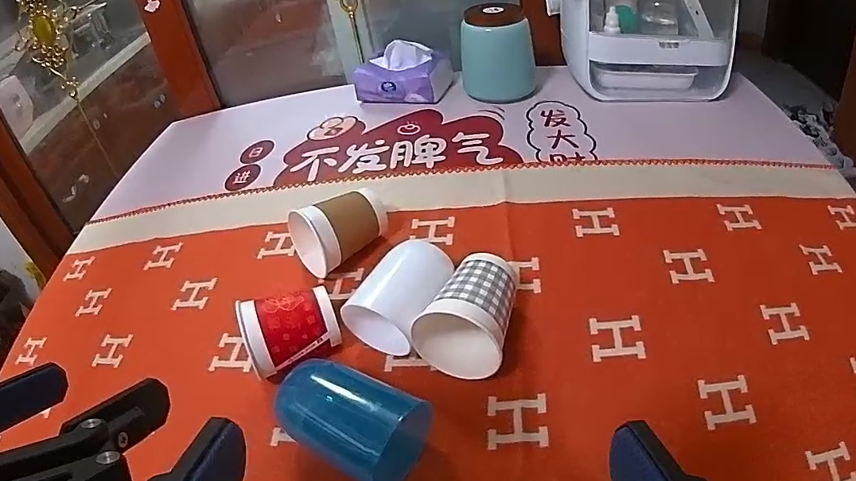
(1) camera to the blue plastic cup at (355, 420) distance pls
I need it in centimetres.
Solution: That's 32 centimetres.
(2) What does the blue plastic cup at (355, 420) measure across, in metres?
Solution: Somewhere near 0.07 metres.
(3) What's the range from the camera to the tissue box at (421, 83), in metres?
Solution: Somewhere near 0.70 metres.
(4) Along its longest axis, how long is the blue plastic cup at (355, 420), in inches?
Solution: I'd say 4 inches.
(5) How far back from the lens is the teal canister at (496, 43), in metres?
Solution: Its depth is about 0.62 metres.
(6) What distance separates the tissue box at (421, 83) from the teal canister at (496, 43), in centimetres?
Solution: Estimated: 13 centimetres.
